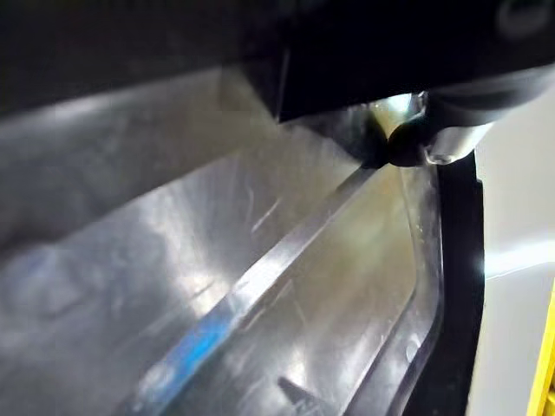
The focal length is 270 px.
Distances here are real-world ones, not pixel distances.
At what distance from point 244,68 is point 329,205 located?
0.143 feet

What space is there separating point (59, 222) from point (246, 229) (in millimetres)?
31

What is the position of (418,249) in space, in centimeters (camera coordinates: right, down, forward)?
(6.8, 1.2, 13.8)

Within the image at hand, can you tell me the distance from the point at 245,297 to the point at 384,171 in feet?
0.247

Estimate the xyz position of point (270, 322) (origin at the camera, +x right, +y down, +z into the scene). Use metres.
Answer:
(-0.003, 0.023, 0.065)

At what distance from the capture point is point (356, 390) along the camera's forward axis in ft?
0.326

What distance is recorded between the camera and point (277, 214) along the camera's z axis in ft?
0.210

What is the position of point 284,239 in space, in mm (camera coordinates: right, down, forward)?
(0, 3, 67)

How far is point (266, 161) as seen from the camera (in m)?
0.061

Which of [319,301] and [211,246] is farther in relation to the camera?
[319,301]

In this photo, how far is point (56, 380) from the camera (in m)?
0.038

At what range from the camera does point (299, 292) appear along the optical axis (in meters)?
0.072

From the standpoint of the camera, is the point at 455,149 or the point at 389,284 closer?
the point at 455,149

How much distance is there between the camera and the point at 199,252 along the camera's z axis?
0.168ft

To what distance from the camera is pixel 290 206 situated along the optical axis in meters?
0.067

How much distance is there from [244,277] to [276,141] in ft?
0.104

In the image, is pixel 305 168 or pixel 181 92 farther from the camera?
pixel 305 168

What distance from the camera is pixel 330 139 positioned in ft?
0.253

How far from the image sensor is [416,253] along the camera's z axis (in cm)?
13.6

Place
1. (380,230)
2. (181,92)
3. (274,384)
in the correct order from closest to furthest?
1. (181,92)
2. (274,384)
3. (380,230)

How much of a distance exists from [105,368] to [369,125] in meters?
0.095

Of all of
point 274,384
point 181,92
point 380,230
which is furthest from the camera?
point 380,230
